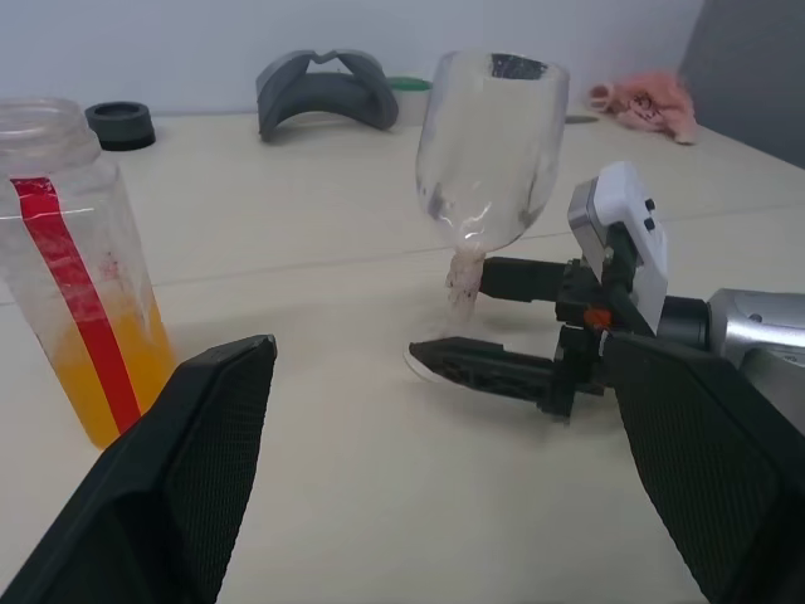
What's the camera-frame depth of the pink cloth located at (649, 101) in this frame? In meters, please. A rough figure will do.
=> 0.76 m
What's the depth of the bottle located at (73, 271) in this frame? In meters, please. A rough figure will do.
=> 0.19 m
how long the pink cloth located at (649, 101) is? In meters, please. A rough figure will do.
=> 0.16 m
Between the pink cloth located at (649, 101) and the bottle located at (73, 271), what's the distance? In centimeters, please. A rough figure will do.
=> 82 cm
